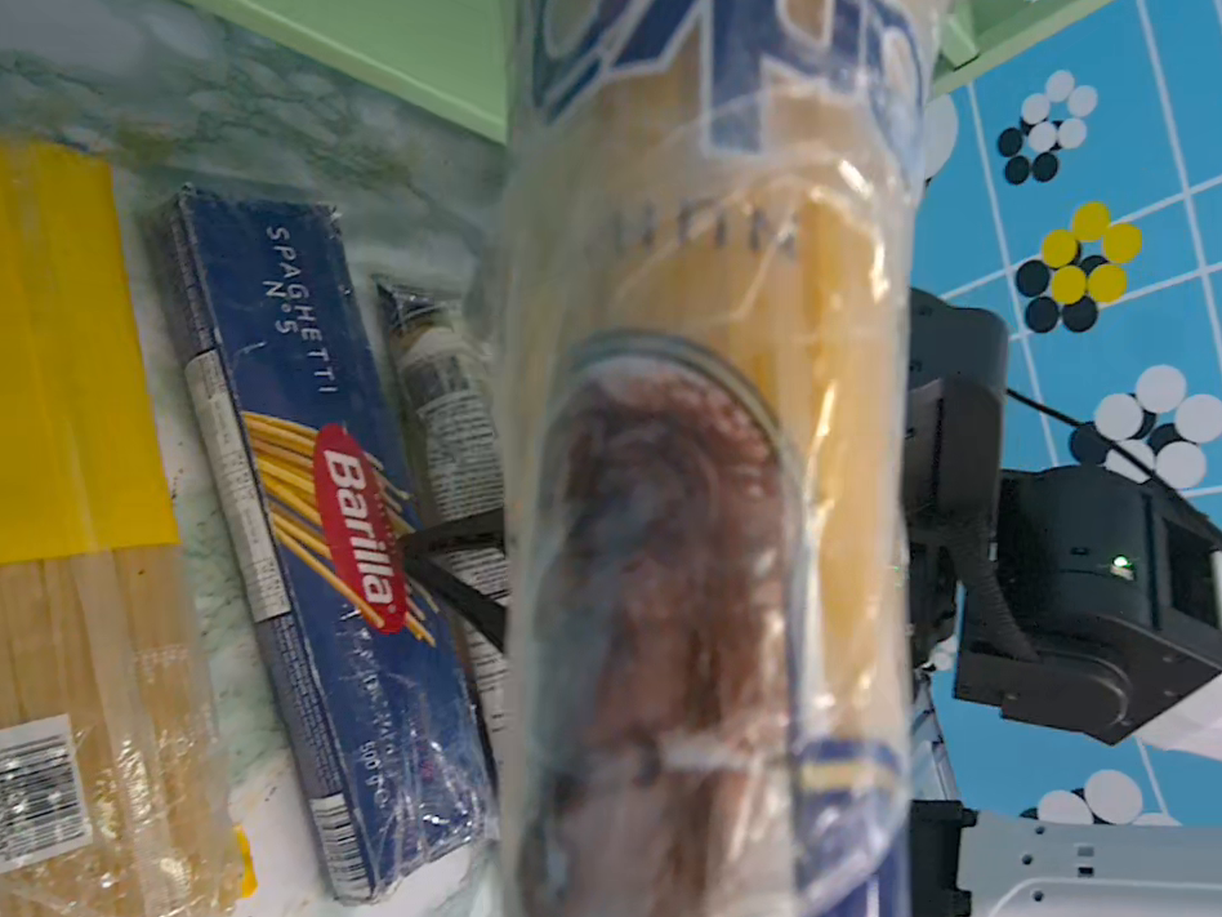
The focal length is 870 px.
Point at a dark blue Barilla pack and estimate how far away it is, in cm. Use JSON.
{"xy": [299, 426], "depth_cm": 35.1}
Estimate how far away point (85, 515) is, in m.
0.29
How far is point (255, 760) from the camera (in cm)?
35.0
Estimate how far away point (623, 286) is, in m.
0.07
